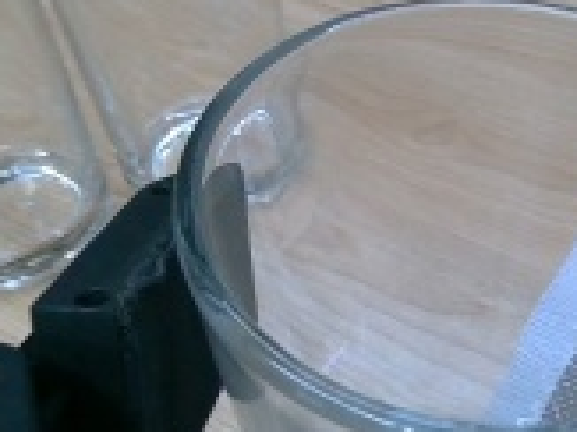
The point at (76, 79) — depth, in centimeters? 28 cm or so.
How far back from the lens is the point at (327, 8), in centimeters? Maybe 33 cm.
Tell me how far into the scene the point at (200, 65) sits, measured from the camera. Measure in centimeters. Approximately 21 cm.
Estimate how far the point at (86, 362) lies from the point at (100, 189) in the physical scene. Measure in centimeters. ~18 cm
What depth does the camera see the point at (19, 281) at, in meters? The camera is 0.24 m from the point at (19, 281).
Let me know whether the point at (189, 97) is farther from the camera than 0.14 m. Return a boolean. True
